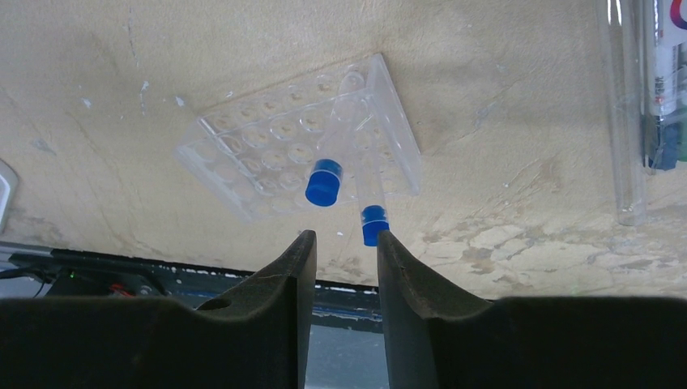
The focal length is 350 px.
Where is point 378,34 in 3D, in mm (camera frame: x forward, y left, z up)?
(174, -14, 82)

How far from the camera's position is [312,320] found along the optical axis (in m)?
0.478

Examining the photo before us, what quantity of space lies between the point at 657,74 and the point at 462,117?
0.088m

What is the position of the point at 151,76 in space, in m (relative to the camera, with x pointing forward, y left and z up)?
(0.213, 0.121, 0.076)

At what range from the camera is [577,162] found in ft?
0.710

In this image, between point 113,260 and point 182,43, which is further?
point 113,260

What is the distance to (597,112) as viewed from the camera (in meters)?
0.188

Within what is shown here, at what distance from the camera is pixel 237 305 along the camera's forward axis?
0.230 ft

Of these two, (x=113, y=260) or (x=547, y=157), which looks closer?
(x=547, y=157)

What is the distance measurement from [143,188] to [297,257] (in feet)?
0.854

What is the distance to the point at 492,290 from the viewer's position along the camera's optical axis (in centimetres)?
35.8

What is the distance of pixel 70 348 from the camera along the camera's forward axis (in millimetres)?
31

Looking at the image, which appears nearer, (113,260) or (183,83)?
(183,83)

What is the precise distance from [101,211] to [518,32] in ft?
1.276

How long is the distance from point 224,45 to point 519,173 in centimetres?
19.6

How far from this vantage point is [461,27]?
0.166 m

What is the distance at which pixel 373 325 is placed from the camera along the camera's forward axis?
0.464 meters
